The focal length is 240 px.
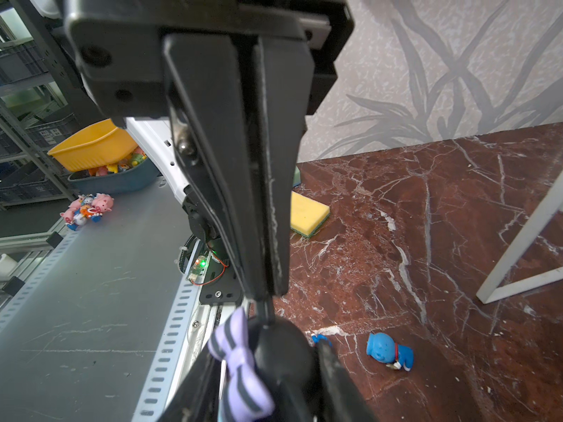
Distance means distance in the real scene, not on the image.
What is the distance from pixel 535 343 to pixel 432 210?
204 millimetres

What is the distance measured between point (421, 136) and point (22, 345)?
3.009 ft

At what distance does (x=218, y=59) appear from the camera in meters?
0.07

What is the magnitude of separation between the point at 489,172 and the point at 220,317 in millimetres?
536

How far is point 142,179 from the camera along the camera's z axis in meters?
0.63

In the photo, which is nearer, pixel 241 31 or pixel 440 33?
pixel 241 31

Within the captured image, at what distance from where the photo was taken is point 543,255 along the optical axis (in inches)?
13.62

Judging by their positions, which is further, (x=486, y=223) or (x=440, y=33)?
(x=440, y=33)

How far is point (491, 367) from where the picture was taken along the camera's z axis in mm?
269

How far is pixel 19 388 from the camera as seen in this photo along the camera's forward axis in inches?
12.59

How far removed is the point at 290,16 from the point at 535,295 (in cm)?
41.3

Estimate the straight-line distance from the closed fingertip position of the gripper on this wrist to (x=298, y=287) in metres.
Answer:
0.28

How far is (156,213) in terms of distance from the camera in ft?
1.83

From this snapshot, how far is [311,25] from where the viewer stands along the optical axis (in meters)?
0.09

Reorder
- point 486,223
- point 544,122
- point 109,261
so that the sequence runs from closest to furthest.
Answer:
point 486,223 < point 109,261 < point 544,122

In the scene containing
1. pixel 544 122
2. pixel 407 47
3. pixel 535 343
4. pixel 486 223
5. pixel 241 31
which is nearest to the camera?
pixel 241 31

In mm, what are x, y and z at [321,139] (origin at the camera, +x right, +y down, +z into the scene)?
(101, -177, 642)

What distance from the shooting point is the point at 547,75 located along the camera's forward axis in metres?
0.54

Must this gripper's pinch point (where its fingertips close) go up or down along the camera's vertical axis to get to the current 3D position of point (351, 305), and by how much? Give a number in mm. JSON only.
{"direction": "down", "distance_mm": 72}

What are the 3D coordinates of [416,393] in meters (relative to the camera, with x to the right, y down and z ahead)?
(0.142, 0.182, 0.262)

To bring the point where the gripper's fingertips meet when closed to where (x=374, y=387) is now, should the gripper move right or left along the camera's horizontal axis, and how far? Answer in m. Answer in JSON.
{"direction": "right", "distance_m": 0.110}

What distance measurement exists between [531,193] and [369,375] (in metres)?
0.40

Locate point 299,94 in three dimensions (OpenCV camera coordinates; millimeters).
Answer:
(6, -36, 79)

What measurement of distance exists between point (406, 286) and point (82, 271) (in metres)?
0.60

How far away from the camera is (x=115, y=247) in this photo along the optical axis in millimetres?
499

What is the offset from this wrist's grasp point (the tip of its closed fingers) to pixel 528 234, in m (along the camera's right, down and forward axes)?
(0.232, -0.031, 0.141)
